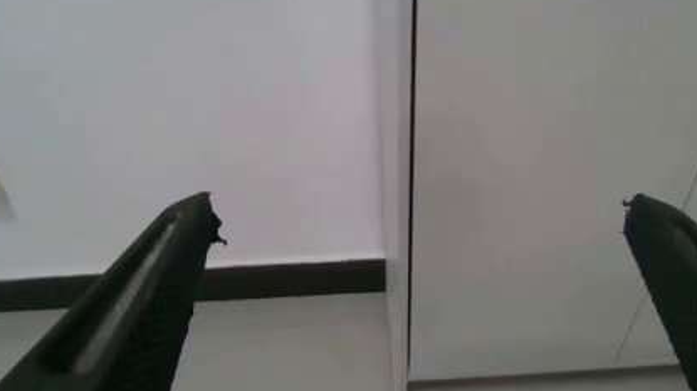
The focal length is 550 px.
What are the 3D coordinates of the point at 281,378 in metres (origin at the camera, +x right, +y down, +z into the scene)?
(-0.095, 0.259, 0.759)

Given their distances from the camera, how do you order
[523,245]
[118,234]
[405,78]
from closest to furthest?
[405,78] → [523,245] → [118,234]

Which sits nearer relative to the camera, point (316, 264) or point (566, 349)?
point (566, 349)

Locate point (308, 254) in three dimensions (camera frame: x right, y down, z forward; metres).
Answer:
(-0.060, 0.089, 0.815)

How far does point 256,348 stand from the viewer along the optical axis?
0.795 metres

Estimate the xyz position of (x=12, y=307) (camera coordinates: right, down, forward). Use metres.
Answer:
(-0.515, 0.174, 0.847)

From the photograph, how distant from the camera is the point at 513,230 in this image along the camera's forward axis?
46.7 centimetres

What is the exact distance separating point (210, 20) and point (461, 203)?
365 mm

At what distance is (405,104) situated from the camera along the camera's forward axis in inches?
15.22

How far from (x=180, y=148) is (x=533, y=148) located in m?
0.464

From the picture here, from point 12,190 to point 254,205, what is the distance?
317mm

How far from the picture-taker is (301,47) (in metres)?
0.642

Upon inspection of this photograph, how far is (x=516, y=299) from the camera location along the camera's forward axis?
52.3 cm

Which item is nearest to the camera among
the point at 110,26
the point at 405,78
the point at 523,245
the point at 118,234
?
the point at 405,78

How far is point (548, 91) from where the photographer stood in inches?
15.37

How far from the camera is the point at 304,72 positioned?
65.8cm

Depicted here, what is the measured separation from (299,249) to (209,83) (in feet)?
0.901

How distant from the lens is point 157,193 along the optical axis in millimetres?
749

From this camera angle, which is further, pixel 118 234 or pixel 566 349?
pixel 118 234

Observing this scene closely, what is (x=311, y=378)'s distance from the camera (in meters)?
0.757

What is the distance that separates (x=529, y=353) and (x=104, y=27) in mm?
596

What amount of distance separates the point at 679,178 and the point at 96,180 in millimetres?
678
